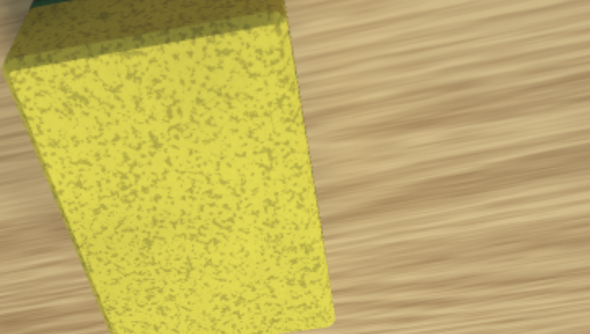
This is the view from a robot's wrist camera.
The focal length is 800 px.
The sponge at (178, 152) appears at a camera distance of 175mm.
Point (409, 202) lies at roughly 233mm from the camera.
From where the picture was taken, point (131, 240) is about 189mm away.
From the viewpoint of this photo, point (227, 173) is 179mm away.
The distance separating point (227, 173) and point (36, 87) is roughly 46mm.
